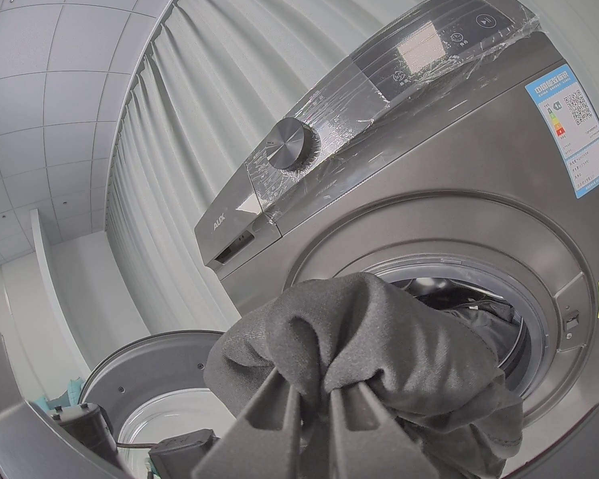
Of the spot at (284, 86) and the spot at (323, 256), which sits deeper in the scene?
Options: the spot at (284, 86) | the spot at (323, 256)

the spot at (284, 86)

Could you figure out which of the spot at (173, 252) and the spot at (466, 218) is farther away?
Options: the spot at (173, 252) | the spot at (466, 218)

the spot at (173, 252)

What is the distance between the camera and the spot at (178, 307)?
Options: 426 millimeters | 1818 millimeters | 1120 millimeters | 691 millimeters

1818 millimeters

